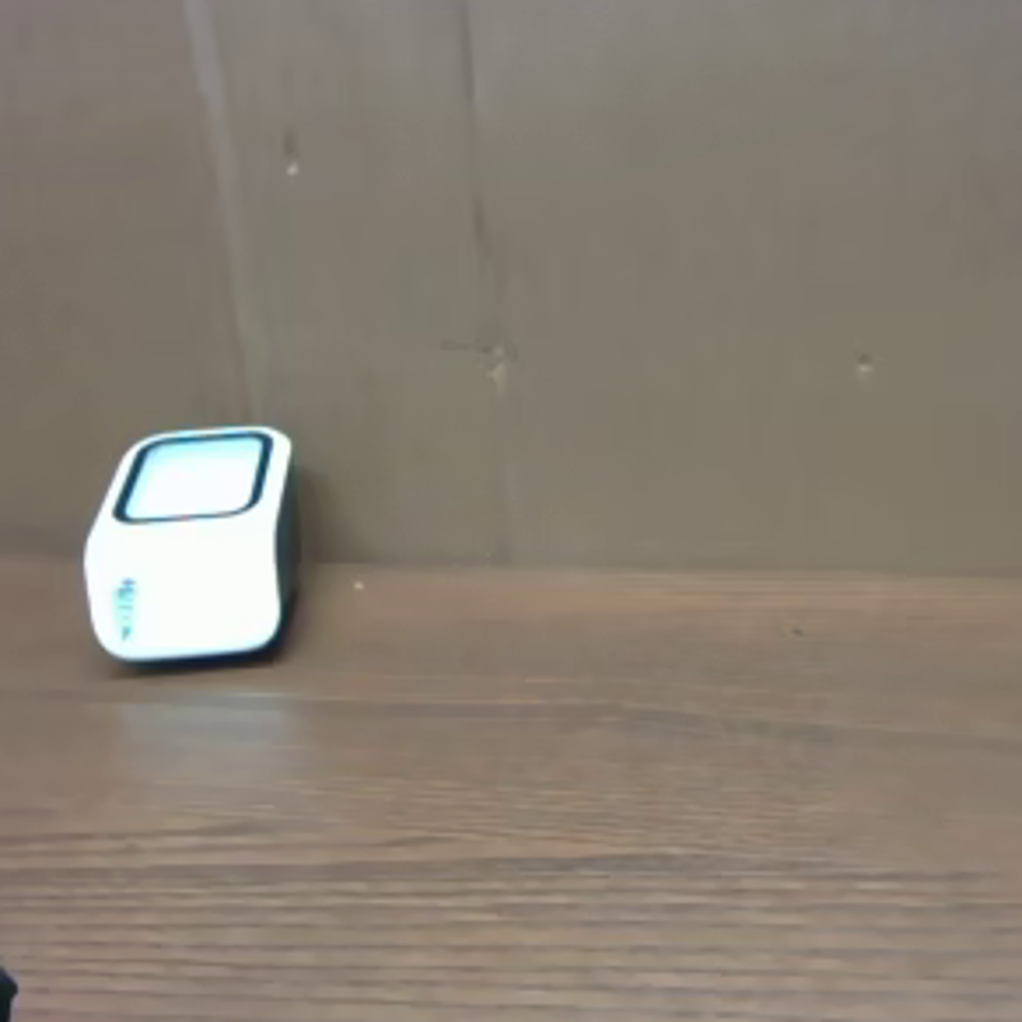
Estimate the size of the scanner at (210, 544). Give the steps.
True span ≈ 9.6 cm
Opposite edges: (85, 549), (291, 542)
Apparent span = sqrt((291 - 85)^2 + (549 - 542)^2) = 206 px
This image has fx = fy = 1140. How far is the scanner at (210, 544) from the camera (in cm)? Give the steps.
Distance = focal length * true span / apparent span = 1140 * 9.6 / 206 = 53.1 cm
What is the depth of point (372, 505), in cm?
66.3
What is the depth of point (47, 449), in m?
0.686
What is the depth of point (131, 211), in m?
0.613
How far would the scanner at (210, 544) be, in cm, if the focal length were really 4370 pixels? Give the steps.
Distance = focal length * true span / apparent span = 4370 * 9.6 / 206 = 203.7 cm
